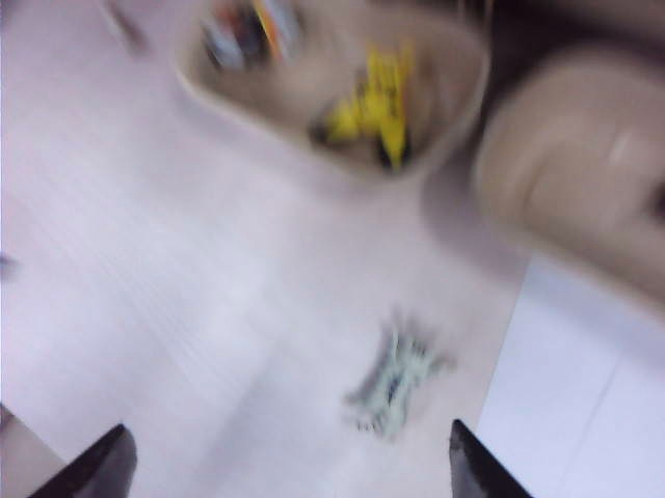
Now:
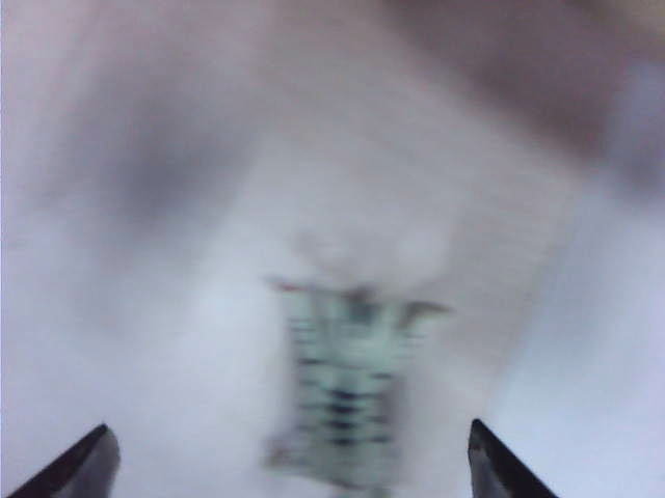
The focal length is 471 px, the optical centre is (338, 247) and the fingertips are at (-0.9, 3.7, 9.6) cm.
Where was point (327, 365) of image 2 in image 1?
[393, 368]
